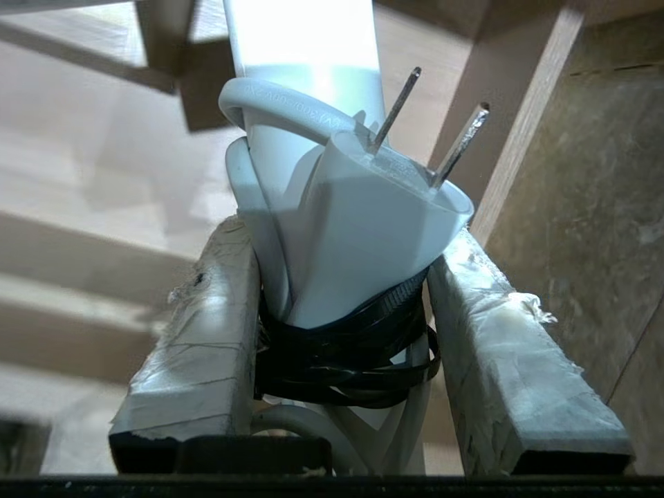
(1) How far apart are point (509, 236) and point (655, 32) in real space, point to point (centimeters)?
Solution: That's roughly 20.5 cm.
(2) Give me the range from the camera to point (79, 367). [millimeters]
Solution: About 281 mm from the camera.
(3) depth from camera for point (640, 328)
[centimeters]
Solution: I'd estimate 31.6 cm.
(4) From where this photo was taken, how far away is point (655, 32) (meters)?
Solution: Approximately 0.360 m.
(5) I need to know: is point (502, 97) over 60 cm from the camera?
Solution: no
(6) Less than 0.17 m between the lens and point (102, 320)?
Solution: no
